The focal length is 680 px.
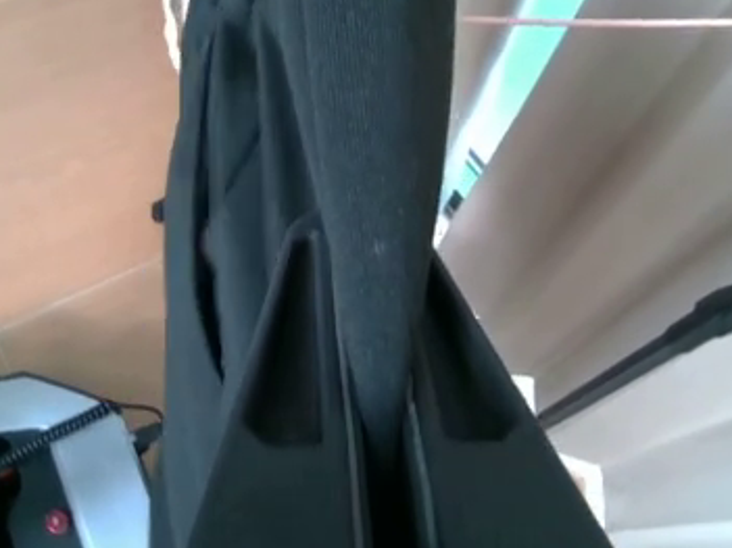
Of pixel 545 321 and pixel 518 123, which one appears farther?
pixel 545 321

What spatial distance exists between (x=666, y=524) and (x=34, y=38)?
1.590 m

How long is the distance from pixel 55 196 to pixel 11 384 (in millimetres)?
518

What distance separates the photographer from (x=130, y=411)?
1.164 meters

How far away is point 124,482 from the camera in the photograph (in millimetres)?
893

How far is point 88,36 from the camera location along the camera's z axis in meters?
1.501

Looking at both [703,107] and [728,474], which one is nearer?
[703,107]

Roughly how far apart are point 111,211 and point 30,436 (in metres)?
0.559

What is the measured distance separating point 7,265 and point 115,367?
0.988 feet

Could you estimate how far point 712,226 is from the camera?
0.802m

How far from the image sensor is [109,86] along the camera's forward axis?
145.3cm

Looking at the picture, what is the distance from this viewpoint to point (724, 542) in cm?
95.9

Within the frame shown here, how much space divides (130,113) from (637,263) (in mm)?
1078

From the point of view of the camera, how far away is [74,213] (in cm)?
130.0

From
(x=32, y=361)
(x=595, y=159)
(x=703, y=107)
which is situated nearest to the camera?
(x=703, y=107)

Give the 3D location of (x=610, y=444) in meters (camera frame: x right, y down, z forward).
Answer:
(0.407, 0.288, 1.171)

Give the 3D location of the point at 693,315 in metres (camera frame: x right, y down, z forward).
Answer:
(0.248, 0.032, 0.534)

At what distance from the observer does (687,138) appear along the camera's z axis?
75.8 centimetres

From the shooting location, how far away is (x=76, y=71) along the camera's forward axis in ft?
4.766

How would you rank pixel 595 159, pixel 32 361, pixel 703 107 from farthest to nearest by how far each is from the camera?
pixel 32 361, pixel 595 159, pixel 703 107

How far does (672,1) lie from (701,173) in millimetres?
193

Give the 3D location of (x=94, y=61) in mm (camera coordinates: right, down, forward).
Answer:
(-630, -493, 1476)

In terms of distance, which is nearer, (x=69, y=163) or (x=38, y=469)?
(x=38, y=469)
